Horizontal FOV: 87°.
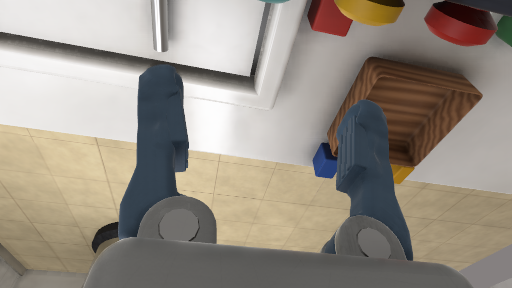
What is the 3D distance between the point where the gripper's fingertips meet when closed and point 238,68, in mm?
316

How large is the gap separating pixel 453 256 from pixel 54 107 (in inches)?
151.42

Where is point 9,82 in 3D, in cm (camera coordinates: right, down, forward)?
(-42.9, -10.7, 47.4)

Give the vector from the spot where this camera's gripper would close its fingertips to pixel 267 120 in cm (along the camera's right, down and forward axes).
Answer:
(1.8, -2.8, 41.3)

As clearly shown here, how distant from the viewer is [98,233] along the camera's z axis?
253.7 centimetres

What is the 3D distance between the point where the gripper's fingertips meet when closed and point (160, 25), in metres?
0.29

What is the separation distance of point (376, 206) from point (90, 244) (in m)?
3.42

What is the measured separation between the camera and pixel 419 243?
2811 mm

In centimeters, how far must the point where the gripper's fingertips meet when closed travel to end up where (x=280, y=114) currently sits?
40.7

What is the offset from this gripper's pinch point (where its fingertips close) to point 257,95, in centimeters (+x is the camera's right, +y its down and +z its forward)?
(-0.2, -5.9, 31.1)

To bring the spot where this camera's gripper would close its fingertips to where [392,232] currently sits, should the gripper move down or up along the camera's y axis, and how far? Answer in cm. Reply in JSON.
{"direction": "down", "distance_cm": 4.3}

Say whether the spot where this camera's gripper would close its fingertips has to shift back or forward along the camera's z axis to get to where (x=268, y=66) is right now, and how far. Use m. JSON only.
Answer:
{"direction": "forward", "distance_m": 0.275}

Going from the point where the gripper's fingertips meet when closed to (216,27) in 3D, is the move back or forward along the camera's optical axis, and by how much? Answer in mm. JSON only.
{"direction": "forward", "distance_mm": 255}

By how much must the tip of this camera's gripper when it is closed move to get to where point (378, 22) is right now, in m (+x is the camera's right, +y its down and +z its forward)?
(0.117, -0.102, 0.149)

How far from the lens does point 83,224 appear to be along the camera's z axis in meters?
2.54

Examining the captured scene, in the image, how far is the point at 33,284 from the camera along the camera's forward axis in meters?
3.21

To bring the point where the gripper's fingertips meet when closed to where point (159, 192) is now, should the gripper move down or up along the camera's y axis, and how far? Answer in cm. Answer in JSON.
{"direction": "down", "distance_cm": 3.1}

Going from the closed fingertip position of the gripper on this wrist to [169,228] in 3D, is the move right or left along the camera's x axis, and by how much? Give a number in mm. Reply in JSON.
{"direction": "left", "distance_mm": 24}

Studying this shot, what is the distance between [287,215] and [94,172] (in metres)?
1.58

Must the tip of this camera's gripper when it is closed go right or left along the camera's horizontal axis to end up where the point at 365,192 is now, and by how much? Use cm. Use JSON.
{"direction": "right", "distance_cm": 3.1}
